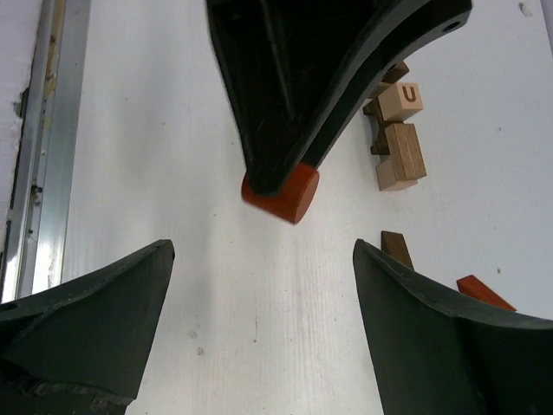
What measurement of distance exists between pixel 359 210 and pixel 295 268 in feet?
0.328

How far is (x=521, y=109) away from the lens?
51.9cm

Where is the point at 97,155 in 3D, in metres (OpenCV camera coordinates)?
(-0.152, -0.044, 0.287)

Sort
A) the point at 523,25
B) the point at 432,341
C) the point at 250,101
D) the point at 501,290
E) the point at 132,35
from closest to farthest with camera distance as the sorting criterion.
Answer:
the point at 432,341
the point at 250,101
the point at 132,35
the point at 501,290
the point at 523,25

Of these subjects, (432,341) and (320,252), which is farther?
(320,252)

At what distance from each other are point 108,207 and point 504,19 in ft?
2.156

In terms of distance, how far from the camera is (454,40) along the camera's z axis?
1.631ft

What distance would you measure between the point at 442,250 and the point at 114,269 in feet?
1.270

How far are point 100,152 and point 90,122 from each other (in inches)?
1.13

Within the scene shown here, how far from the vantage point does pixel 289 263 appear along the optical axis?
0.328 metres

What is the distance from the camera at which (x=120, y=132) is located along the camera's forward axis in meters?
0.298

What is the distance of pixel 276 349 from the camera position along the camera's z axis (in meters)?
0.305

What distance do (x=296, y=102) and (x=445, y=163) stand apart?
0.363 metres

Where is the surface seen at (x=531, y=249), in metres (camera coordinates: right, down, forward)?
(0.349, 0.058, 0.458)

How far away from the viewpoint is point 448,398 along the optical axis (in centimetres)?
7.1

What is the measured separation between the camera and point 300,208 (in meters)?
0.161

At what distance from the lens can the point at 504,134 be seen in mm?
491

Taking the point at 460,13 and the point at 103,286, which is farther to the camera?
the point at 460,13

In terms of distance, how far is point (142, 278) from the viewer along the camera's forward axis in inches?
4.61

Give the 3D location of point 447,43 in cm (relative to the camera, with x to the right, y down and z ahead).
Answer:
(24.8, -23.7, 48.9)

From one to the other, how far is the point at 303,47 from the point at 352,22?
0.065ft

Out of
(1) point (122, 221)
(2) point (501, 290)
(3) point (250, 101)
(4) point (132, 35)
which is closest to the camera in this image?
(3) point (250, 101)
